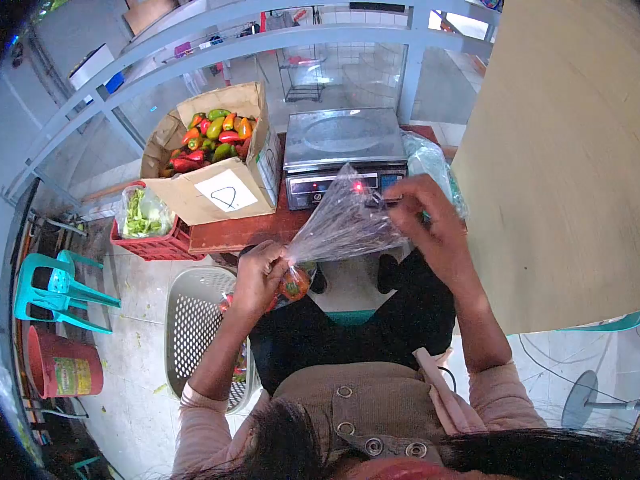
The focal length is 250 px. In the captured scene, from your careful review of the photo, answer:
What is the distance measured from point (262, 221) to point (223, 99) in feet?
1.381

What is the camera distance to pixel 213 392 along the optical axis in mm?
298

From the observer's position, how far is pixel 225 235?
712 millimetres

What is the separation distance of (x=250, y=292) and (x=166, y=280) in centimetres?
113.2

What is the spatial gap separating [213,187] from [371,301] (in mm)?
734

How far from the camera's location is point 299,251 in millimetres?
394

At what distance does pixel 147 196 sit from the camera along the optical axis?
81.0 cm

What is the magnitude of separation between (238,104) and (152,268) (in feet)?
3.466

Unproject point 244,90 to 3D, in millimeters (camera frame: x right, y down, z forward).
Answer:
(-237, -453, 628)

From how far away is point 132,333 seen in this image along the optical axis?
3.374ft

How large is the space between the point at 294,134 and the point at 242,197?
250 millimetres

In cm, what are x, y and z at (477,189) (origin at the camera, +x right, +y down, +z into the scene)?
(41.7, -13.3, 54.8)

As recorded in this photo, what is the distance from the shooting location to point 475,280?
0.754 ft

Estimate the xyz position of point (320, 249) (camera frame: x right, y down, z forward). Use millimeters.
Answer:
(1, 16, 403)

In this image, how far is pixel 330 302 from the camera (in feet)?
3.364

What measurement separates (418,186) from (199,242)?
0.683 metres

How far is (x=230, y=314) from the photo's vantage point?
330 millimetres

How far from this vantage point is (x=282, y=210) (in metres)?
0.721
